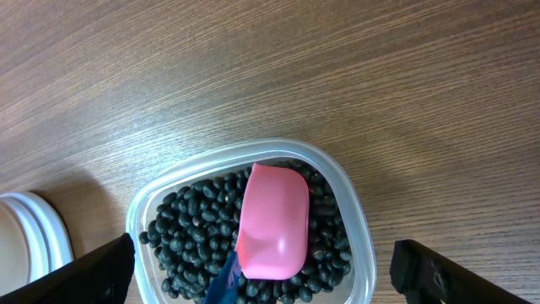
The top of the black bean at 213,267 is 6.4 centimeters above the table.
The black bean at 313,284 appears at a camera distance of 17.3 centimeters.
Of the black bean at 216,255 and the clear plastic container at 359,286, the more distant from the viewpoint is the black bean.
